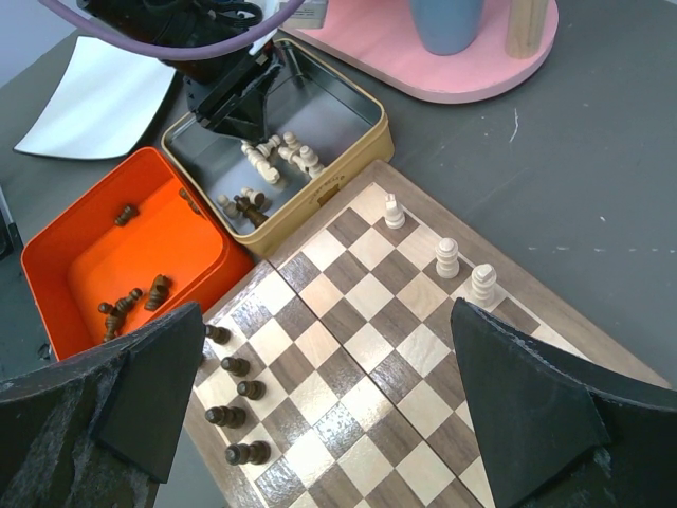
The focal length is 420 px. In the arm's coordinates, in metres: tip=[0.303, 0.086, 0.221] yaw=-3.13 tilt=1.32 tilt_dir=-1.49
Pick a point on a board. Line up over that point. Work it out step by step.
Board: pixel (423, 370)
Spot straight below the gripper: (390, 385)
Gap right in the picture ≈ 0.025 m
Gap up in the picture ≈ 0.010 m
Picture right, in the arm's axes = (cos(yaw), sin(yaw)) = (cos(-3.13), sin(-3.13)) = (-1.000, -0.012)
Picture up, in the arm's axes = (-sin(yaw), cos(yaw)) = (0.012, -1.000)
Move = gap right × picture right + gap up × picture up = 0.025 × (-1.000, -0.012) + 0.010 × (0.012, -1.000) = (-0.025, -0.010) m
New position = tip + move = (0.303, 0.086) + (-0.025, -0.010) = (0.278, 0.076) m
Distance to move = √((-0.025)² + (-0.010)²) = 0.027 m
Lined up before moving (within 0.02 m)? 0.027 ≥ 0.02, so no
